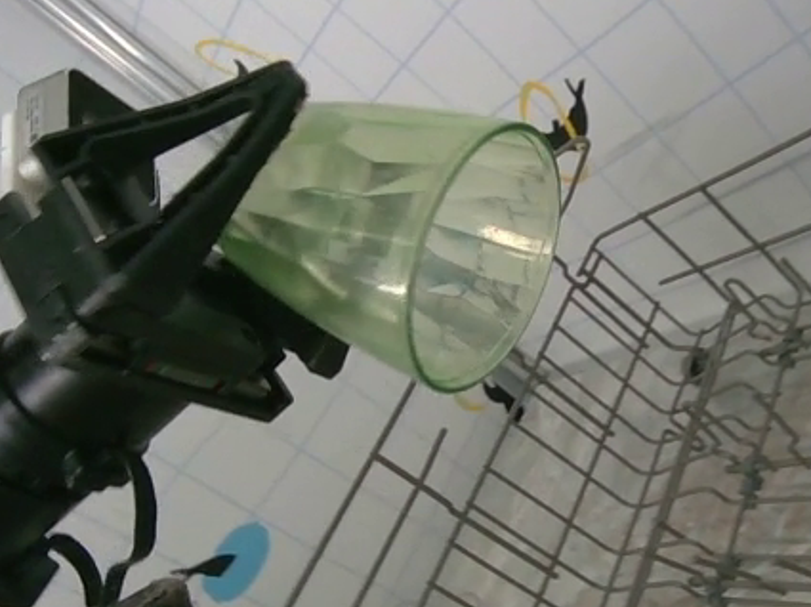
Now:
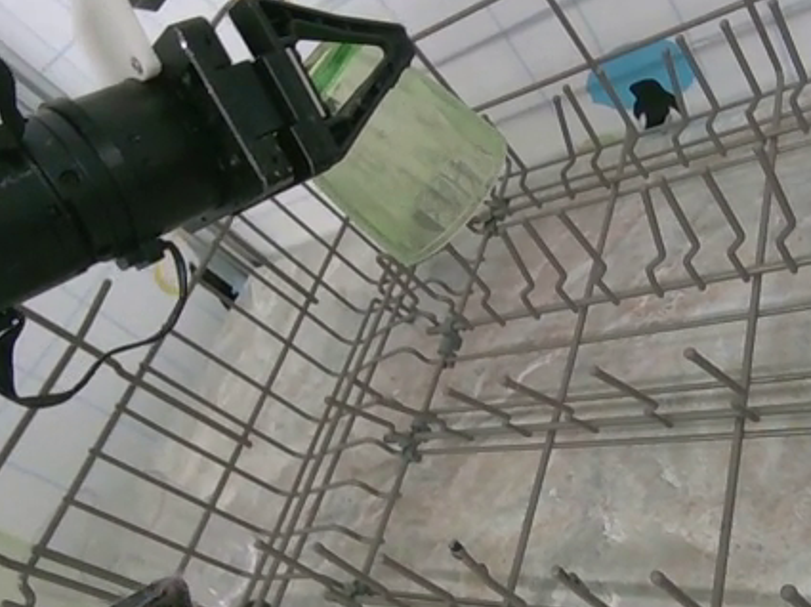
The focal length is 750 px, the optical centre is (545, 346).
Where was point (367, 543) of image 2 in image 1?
out of view
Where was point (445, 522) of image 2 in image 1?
out of view
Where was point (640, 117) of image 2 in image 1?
out of view
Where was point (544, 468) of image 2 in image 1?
out of view
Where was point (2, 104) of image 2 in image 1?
moved
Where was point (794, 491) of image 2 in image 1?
out of view
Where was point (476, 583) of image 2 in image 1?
out of view
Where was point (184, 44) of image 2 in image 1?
moved
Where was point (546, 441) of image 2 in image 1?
out of view
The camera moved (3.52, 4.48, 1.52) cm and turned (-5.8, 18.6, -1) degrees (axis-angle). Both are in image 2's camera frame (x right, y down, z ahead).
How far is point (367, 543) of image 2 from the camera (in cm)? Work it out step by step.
Match in image 1: out of view, so can't triangulate
Depth ≈ 49.4 cm
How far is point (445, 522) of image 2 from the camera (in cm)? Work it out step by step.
Match in image 1: out of view, so can't triangulate
Depth ≈ 46.6 cm
